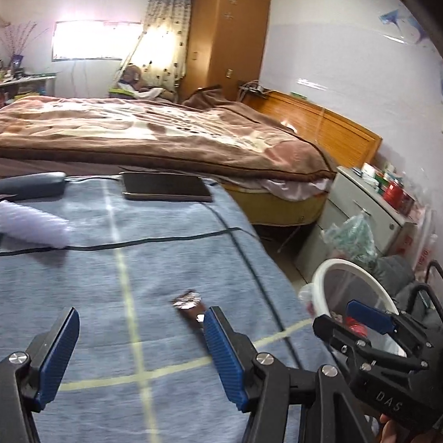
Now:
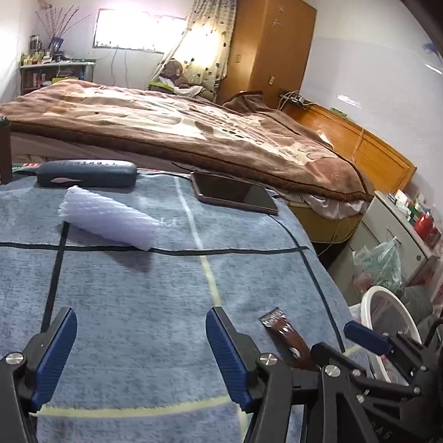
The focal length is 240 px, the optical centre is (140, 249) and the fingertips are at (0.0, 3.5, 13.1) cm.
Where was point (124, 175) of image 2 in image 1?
[51, 185]
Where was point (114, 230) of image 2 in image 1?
[34, 234]
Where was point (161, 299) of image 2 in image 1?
[71, 290]
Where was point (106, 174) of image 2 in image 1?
[36, 186]
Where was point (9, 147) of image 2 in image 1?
out of view
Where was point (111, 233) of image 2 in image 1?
[32, 237]
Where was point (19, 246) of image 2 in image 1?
out of view
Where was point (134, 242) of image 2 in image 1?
[50, 242]
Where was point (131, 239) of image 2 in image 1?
[47, 240]
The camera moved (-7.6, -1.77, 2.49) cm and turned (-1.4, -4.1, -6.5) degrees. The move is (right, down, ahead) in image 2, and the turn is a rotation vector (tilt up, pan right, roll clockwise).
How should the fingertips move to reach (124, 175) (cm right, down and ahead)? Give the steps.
In image 1: (51, 185)
Lens distortion: too large to triangulate
Depth ≈ 32.9 cm
Right of the camera ≈ -2.3 cm
Down from the camera ≈ -10.5 cm
Offset = (right, down, depth) - fingertips = (-2.3, -10.5, 32.9) - (0.0, 3.5, 13.1) = (-2.3, -14.0, 19.8) cm
Between the fingers? no
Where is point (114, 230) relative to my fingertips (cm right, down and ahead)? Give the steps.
In image 1: (34, 234)
Lens distortion: too large to triangulate
Depth ≈ 24.2 cm
Right of the camera = (x - centre x) * depth / focal length = (114 - 140) * 24.2 / 240 = -2.6 cm
Down from the camera = (y - centre y) * depth / focal length = (230 - 249) * 24.2 / 240 = -1.9 cm
Offset = (right, down, depth) - fingertips = (-2.6, -1.9, 24.2) - (0.0, 3.5, 13.1) = (-2.6, -5.4, 11.1) cm
Between the fingers? no
